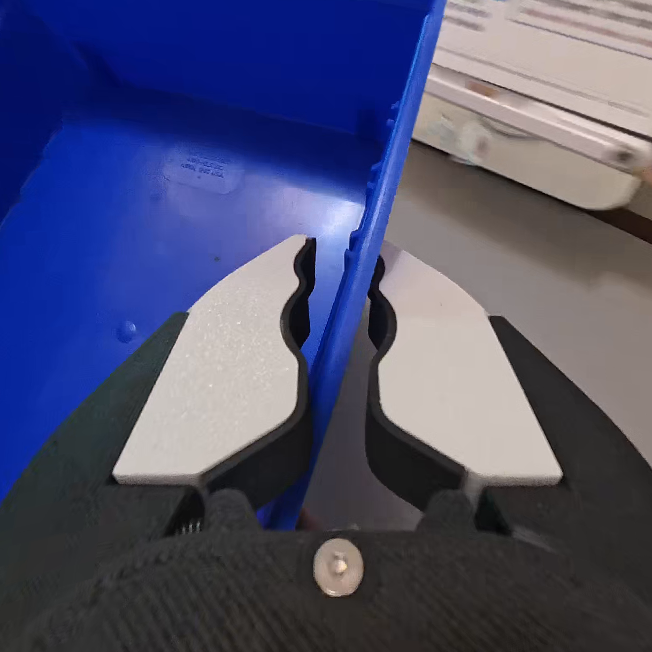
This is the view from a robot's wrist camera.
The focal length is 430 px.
**Question:** Could you estimate how far the spot at (448, 618) is from the camera? Tell me briefly.
**Answer:** Approximately 5.1 centimeters.

**Question:** depth of the spot at (453, 262) relative to the spot at (406, 254), how much more
Tell me briefly.
**Answer:** Depth difference is 21.3 centimeters.

**Question:** Can you tell how far the spot at (253, 430) is from the camera? Tell me briefly.
**Answer:** 7.3 centimeters, roughly.

**Question:** Is distance camera to the spot at (228, 322) smaller than 4.1 centimeters?
**Answer:** No

